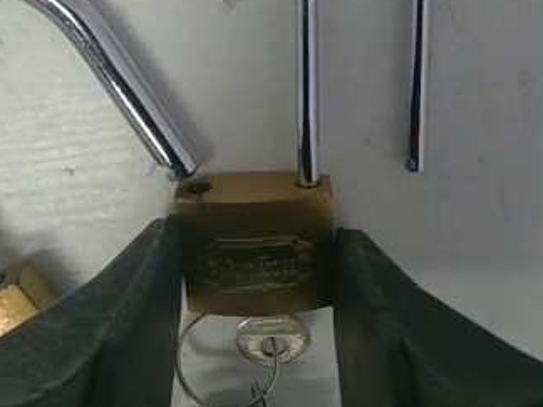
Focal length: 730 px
> Which one is more in the foreground, the spot at pixel 153,247 or the spot at pixel 180,376?
[A] the spot at pixel 180,376
[B] the spot at pixel 153,247
B
> Which object, the spot at pixel 67,252 or the spot at pixel 357,370, has more distance to the camera?
[A] the spot at pixel 357,370
[B] the spot at pixel 67,252
B
> How far do you reckon the spot at pixel 357,370 is from the spot at pixel 153,247?
[A] 1.9 cm
[B] 4.0 cm
[C] 2.8 cm
B
> Roughly how far is the spot at pixel 180,376 from the spot at pixel 67,252 in the actual scene?
[A] 2.3 cm
[B] 3.8 cm
[C] 10.8 cm
[D] 6.4 cm
B
> Quick one: depth of the spot at pixel 84,141?
[A] 21.6 cm
[B] 14.3 cm
B
> depth of the spot at pixel 310,92
[A] 3.3 cm
[B] 5.3 cm
[C] 8.5 cm
[D] 13.6 cm
D
> Estimate depth: the spot at pixel 32,146.
[A] 55.1 cm
[B] 28.2 cm
[C] 14.4 cm
C
